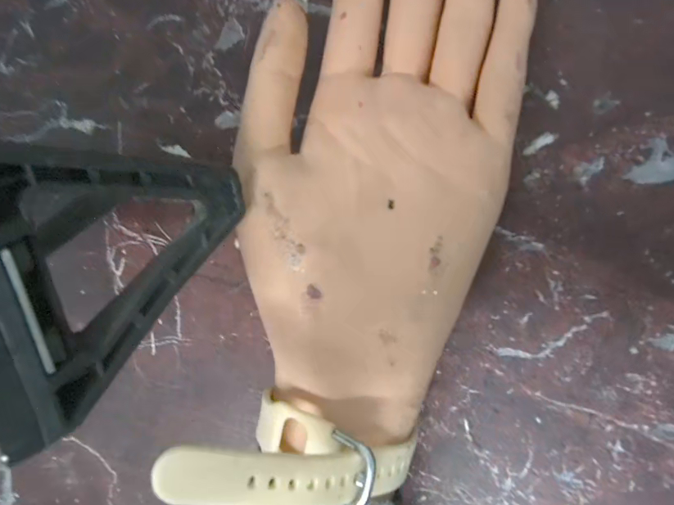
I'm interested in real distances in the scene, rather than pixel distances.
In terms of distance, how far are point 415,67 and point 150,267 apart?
10.3 centimetres

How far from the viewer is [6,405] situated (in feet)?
0.37

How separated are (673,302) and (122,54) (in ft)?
0.76

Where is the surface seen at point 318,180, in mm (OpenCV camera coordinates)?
(-6, -21, 173)

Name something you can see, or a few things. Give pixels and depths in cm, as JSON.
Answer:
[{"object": "watch", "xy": [285, 475], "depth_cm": 14.2}, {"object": "metal buckle", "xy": [363, 475], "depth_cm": 15.8}]

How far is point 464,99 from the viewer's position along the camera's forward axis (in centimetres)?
18.1

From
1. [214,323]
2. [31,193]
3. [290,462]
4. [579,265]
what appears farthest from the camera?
[214,323]

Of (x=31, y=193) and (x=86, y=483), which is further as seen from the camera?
(x=86, y=483)

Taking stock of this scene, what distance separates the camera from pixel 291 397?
17.0 cm

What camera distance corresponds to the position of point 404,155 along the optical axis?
0.17m

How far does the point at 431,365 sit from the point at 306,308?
0.142ft

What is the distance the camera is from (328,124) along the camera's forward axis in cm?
17.9

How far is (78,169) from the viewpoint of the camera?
12.5 centimetres

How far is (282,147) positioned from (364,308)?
55mm

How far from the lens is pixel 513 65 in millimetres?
179

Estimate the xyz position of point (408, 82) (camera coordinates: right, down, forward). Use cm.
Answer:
(2.2, -5.0, 18.2)

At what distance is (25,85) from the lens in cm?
26.0

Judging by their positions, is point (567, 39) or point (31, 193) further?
point (567, 39)
